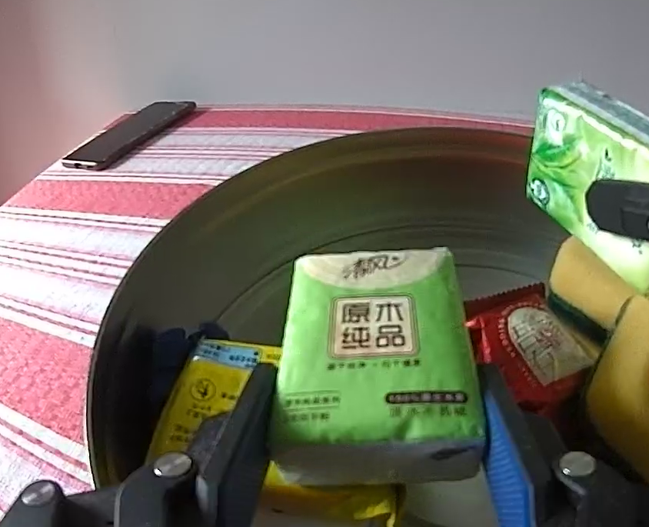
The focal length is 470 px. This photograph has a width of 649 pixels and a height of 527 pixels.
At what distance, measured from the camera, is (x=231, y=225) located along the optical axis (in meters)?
0.195

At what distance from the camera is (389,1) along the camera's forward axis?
0.373m

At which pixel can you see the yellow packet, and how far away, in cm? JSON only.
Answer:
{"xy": [211, 385], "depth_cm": 12.5}

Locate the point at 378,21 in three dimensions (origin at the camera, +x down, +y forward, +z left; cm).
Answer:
(-22.1, 38.7, -4.5)

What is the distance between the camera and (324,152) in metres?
0.217

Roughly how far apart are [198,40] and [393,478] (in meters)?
0.472

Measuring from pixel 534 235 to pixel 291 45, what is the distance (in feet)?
1.060

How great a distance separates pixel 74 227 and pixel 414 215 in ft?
0.775

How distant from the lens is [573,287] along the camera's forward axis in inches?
6.89

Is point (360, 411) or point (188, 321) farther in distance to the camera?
point (188, 321)

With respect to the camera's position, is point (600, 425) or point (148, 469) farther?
point (600, 425)

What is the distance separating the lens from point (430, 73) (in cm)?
40.5

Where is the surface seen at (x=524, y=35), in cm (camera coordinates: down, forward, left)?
(-20.3, 35.5, -17.3)

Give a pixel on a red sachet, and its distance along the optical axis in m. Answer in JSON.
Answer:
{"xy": [530, 346], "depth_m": 0.145}

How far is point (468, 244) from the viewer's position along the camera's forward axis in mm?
218

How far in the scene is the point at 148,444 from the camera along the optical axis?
126mm

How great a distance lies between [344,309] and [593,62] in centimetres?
38.3

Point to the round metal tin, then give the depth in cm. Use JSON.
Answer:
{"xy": [142, 285], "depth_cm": 15.3}

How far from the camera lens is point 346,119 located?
1.351ft

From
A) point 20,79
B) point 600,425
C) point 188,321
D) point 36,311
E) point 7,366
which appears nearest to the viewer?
point 600,425

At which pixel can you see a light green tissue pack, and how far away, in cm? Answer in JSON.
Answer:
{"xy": [377, 361], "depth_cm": 10.3}
